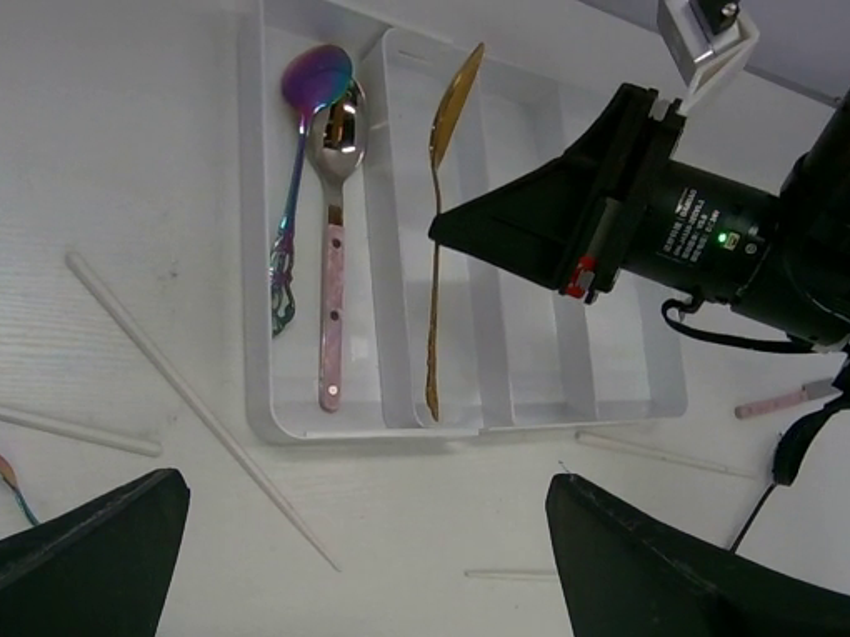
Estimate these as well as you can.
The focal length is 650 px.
[request] If a cursor that belongs on the pink-handled spoon @ column 334, row 250 sat on the pale stick @ column 199, row 406 instead, which way would it be off, right or left?
[reply] Left.
[request] If a robot wrongly reported which side of the pink-handled spoon @ column 334, row 250 the pale stick @ column 199, row 406 is on, what did it report, left or right?
[reply] Right.
[request] In OpenGL-style texture coordinates with v = 0 at the bottom of the image, which has the greater v, the pale stick @ column 199, row 406 or the pink-handled spoon @ column 334, row 250?
[reply] The pink-handled spoon.
[request] If the items were numbered upward starting from the bottom of the picture, which of the purple-iridescent spoon @ column 312, row 80 or the pale stick @ column 199, row 406 gets the smaller number?
[reply] The pale stick.
